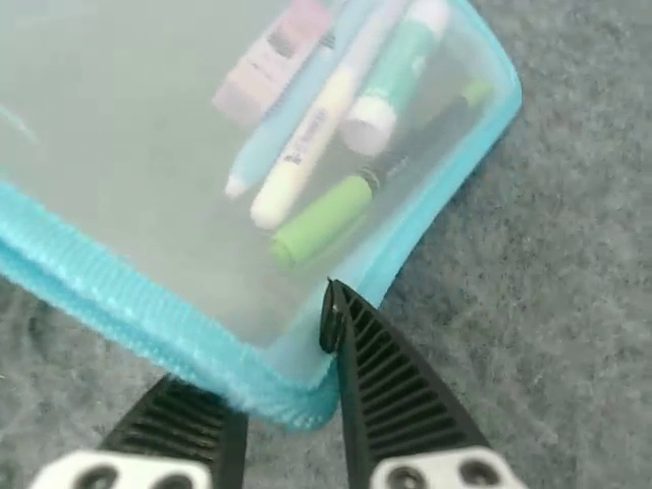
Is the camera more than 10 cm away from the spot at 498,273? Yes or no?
Yes
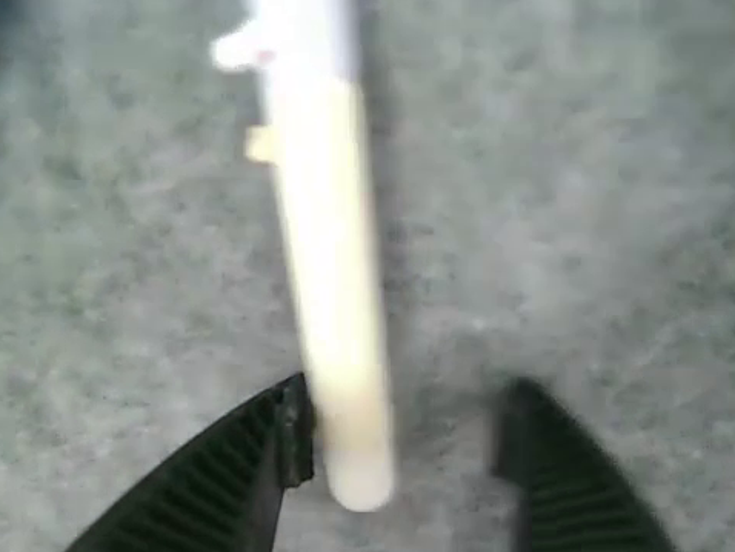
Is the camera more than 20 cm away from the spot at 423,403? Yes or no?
No
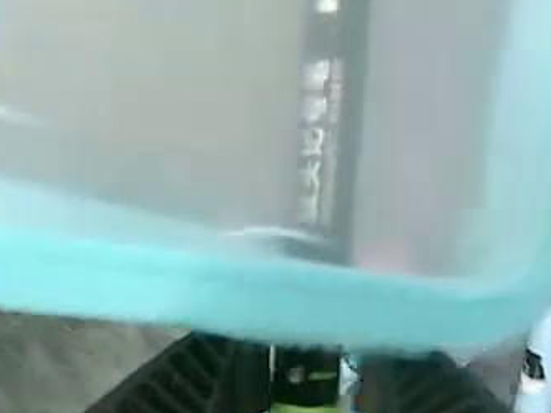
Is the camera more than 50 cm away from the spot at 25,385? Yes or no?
No
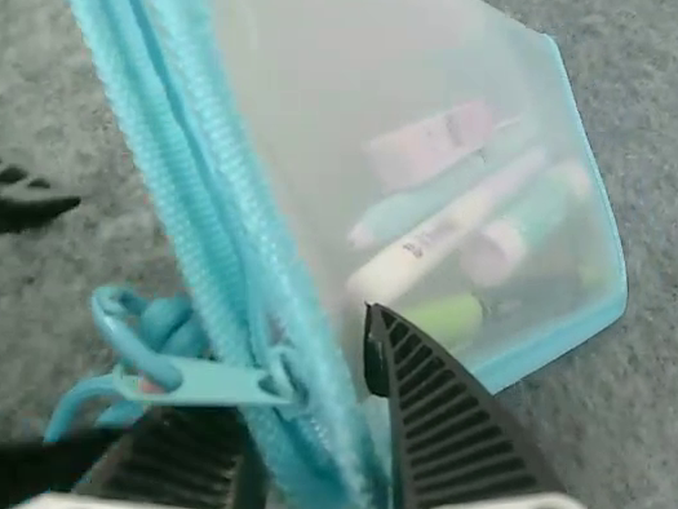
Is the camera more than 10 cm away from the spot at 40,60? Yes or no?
Yes
